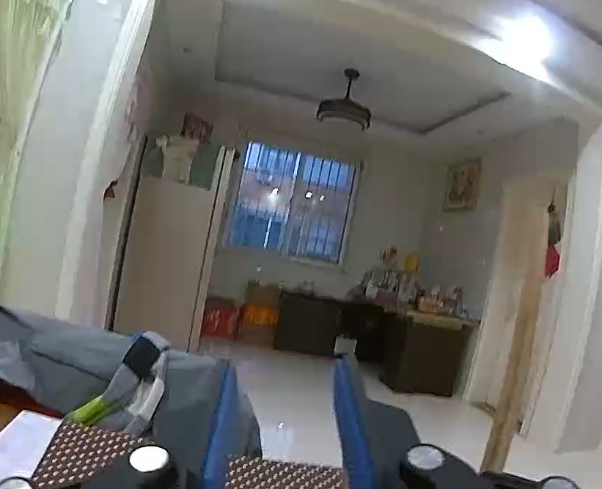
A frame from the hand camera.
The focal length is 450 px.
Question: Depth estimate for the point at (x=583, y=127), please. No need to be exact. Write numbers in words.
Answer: eight feet

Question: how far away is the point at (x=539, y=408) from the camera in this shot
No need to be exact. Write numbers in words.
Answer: eight feet

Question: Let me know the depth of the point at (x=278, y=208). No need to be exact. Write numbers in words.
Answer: thirteen feet

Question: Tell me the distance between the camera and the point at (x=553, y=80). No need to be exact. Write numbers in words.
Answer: seven feet

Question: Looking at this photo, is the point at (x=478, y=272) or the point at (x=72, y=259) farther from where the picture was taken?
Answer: the point at (x=478, y=272)

